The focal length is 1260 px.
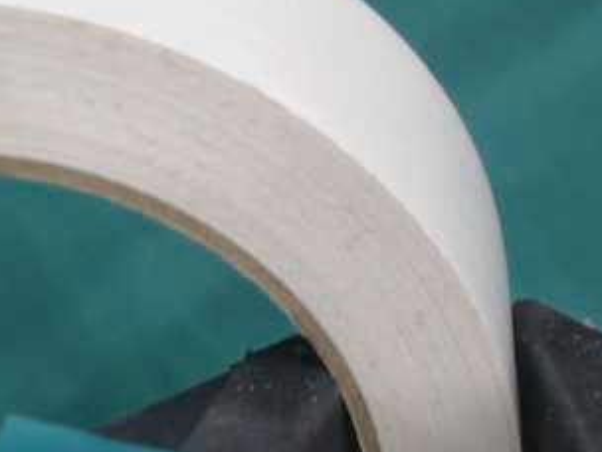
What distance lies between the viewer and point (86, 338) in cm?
35.9

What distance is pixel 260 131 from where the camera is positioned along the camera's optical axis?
0.107 meters

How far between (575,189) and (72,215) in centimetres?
14.2

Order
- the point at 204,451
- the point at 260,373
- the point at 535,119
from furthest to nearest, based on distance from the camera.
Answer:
the point at 535,119 → the point at 260,373 → the point at 204,451

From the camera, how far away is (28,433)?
91mm

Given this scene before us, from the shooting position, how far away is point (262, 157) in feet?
0.355

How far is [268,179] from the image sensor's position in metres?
0.109

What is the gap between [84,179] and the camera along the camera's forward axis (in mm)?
112

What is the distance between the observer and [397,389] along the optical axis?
0.118 metres

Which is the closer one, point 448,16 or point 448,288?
point 448,288

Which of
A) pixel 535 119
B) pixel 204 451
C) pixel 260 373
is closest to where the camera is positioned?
pixel 204 451

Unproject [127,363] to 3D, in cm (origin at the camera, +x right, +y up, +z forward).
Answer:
(-4.8, -3.8, 35.4)

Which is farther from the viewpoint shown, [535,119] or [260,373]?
[535,119]

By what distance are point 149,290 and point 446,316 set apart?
0.247 metres

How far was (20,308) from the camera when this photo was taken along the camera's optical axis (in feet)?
1.201

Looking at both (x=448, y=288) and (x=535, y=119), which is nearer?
(x=448, y=288)

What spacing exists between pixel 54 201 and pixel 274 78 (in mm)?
266

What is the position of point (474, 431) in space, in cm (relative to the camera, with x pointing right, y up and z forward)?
(1.7, -2.0, 12.0)

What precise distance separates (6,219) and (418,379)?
0.271 meters

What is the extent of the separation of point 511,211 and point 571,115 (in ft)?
0.094

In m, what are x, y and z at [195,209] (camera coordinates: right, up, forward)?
(-0.009, 0.001, 0.111)

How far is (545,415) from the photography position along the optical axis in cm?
11.4
